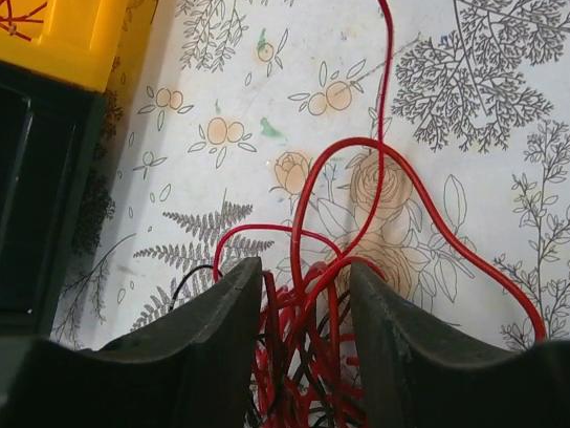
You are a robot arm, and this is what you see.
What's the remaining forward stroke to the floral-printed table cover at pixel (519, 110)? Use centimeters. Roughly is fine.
Approx. 5 centimeters.
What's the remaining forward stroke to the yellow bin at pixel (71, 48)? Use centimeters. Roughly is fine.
Approx. 8 centimeters.
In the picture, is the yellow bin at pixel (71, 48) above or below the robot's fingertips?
In the picture, the yellow bin at pixel (71, 48) is above the robot's fingertips.
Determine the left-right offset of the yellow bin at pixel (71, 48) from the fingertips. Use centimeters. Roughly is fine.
Looks like 10 centimeters left.
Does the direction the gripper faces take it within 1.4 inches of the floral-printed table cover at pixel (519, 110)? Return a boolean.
false
